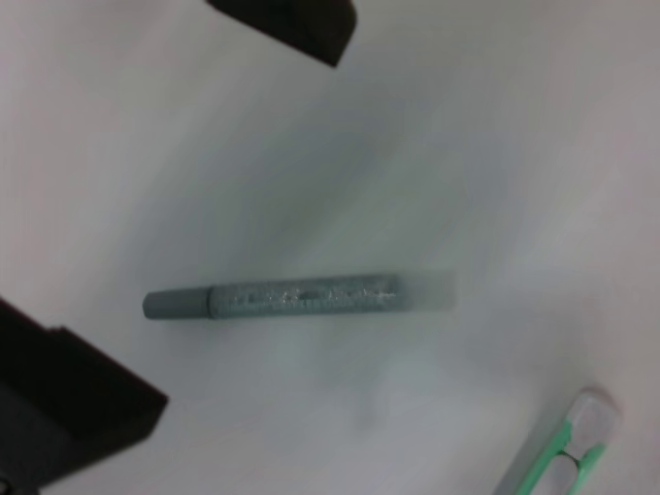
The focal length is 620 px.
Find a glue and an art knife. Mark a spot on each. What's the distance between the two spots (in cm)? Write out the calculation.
Glue: at (276, 299), depth ~ 24.5 cm
Art knife: at (562, 454), depth ~ 20.7 cm
Offset in the image plane ~ 10.9 cm
Depth offset = 24.5 - 20.7 = 3.8 cm
Distance = sqrt(offset in the image plane**2 + depth offset**2) = sqrt(10.9**2 + 3.8**2) = 11.5 cm
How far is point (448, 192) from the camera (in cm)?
23.5
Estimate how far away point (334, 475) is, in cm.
24.3
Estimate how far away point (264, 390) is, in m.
0.255
